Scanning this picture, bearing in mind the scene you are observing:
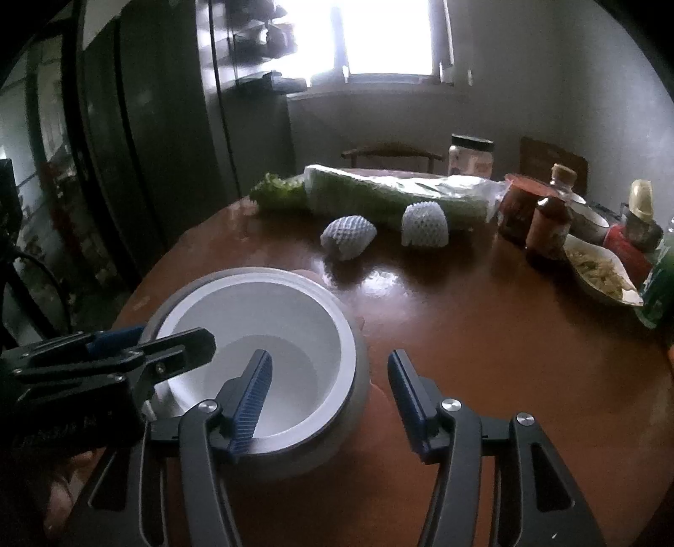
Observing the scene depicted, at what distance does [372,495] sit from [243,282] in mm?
166

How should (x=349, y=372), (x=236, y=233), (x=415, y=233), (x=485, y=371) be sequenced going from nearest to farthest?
1. (x=349, y=372)
2. (x=485, y=371)
3. (x=415, y=233)
4. (x=236, y=233)

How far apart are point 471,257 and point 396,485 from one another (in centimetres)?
29.6

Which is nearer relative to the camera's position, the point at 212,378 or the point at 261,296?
the point at 212,378

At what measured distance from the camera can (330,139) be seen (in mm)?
1209

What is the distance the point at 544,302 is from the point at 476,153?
32.7 cm

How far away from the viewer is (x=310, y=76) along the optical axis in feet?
3.41

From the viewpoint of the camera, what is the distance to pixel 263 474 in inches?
3.69

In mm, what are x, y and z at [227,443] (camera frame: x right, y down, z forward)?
(-32, 47, 64)

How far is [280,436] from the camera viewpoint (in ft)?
0.32

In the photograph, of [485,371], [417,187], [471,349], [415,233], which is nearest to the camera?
[485,371]

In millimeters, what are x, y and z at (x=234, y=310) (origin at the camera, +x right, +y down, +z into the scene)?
(-64, 15, 159)

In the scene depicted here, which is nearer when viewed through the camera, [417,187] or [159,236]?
[417,187]

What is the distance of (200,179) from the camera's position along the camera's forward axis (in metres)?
0.79

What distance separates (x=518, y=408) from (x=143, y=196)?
136.5 cm

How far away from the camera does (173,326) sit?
0.13m

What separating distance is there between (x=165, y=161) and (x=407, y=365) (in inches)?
42.77

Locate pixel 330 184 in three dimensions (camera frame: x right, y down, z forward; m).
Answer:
(-0.003, -0.155, 0.368)

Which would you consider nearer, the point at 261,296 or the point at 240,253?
the point at 261,296

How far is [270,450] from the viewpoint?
0.09 metres

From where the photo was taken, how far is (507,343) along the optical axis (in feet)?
0.69

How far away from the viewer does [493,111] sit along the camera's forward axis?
0.87m

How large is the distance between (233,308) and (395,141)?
50.97 inches
